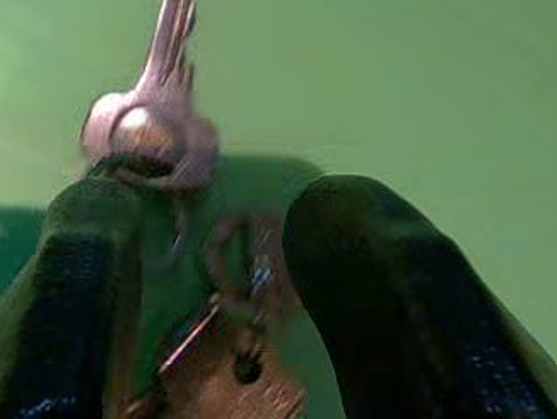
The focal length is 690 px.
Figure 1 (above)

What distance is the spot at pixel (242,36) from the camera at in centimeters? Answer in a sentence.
The z-distance from the camera to the spot at pixel (242,36) is 13.8 centimetres.
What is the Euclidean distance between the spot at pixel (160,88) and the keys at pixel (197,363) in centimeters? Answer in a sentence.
From the spot at pixel (160,88) to the keys at pixel (197,363) it is 5.1 centimetres.
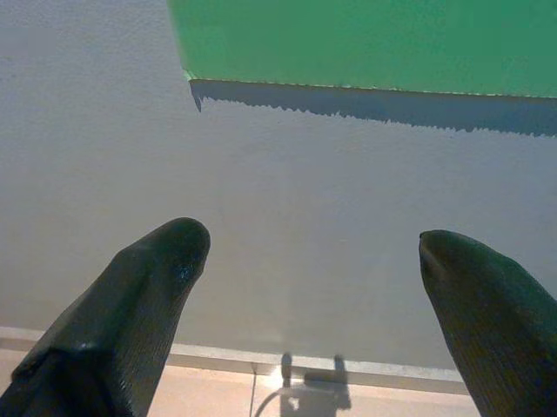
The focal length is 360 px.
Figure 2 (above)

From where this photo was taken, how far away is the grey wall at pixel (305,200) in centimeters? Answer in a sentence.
The camera is separated from the grey wall at pixel (305,200) by 28.0 centimetres.
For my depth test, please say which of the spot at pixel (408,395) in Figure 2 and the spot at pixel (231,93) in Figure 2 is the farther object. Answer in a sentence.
Of the pair the spot at pixel (408,395) in Figure 2 and the spot at pixel (231,93) in Figure 2, the one farther out is the spot at pixel (408,395) in Figure 2.
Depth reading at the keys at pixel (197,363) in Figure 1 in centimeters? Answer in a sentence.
From the lens, the keys at pixel (197,363) in Figure 1 is about 11.7 centimetres away.
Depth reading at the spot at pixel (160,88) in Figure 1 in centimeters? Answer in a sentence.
From where the picture was taken, the spot at pixel (160,88) in Figure 1 is about 12.9 centimetres away.
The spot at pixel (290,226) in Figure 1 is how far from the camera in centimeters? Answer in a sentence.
Relative to the camera, the spot at pixel (290,226) in Figure 1 sits at a depth of 10.5 centimetres.
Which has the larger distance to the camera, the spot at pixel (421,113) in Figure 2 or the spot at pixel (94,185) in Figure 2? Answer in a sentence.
Between the spot at pixel (421,113) in Figure 2 and the spot at pixel (94,185) in Figure 2, the object deeper in the scene is the spot at pixel (94,185) in Figure 2.
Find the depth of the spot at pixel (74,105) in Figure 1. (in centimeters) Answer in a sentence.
The spot at pixel (74,105) in Figure 1 appears at a camera distance of 12.4 centimetres.
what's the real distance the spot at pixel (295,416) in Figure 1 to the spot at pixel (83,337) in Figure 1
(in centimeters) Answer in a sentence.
The distance separating the spot at pixel (295,416) in Figure 1 and the spot at pixel (83,337) in Figure 1 is roughly 6.2 centimetres.
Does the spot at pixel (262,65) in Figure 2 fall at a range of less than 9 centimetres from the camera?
no
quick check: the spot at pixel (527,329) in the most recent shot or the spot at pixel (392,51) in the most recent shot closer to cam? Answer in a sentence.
Between the spot at pixel (527,329) in the most recent shot and the spot at pixel (392,51) in the most recent shot, the one closer to the camera is the spot at pixel (527,329) in the most recent shot.
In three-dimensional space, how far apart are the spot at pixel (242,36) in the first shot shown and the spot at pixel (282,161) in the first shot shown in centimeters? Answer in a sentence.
The actual distance between the spot at pixel (242,36) in the first shot shown and the spot at pixel (282,161) in the first shot shown is close to 2.7 centimetres.
